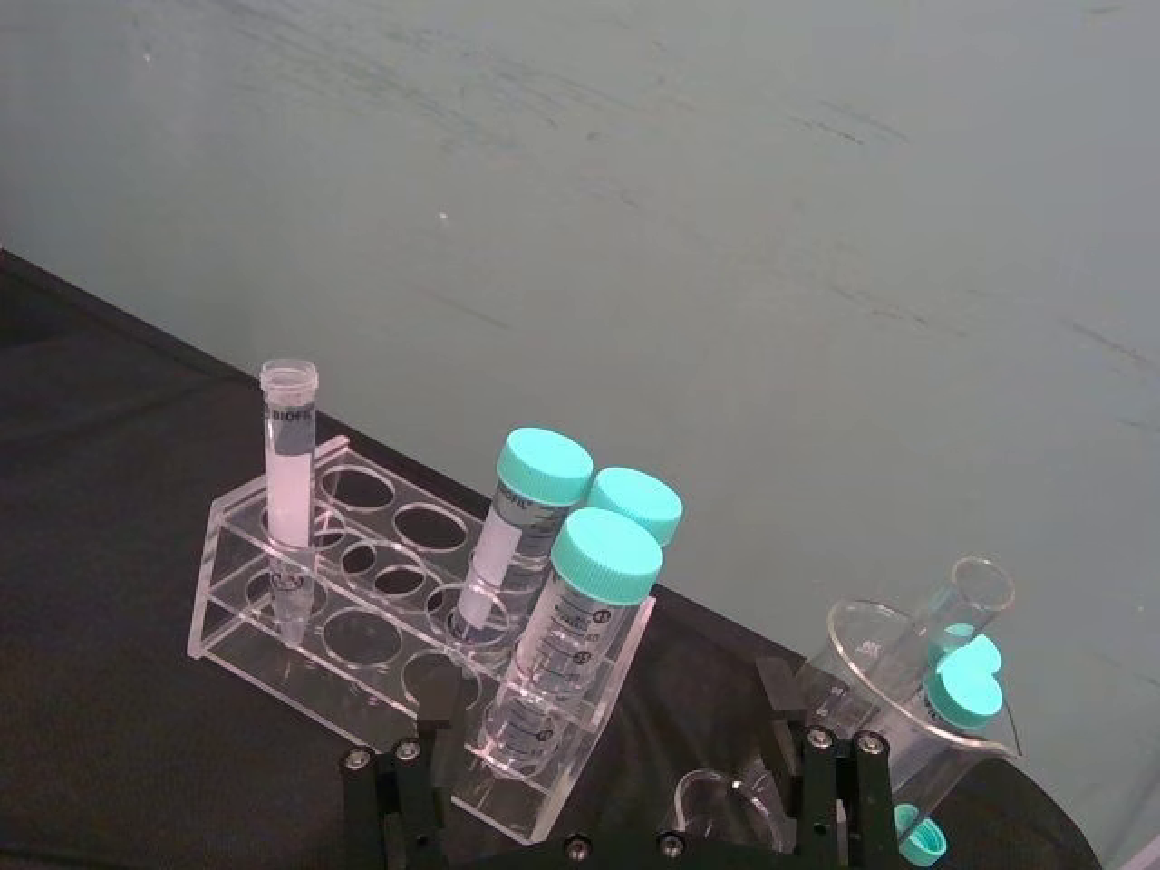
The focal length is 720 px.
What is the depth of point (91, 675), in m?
0.271
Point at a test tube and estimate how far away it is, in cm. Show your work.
Position in the image: (292, 475)
Edge pixels: (267, 502), (312, 502)
Apparent size = 312 - 267 = 45 px
Real size ~ 1.6 cm
Depth = focal length * real size / apparent size = 720 * 1.6 / 45 = 25.6 cm
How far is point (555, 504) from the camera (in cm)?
25.2
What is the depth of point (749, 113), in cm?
63.9
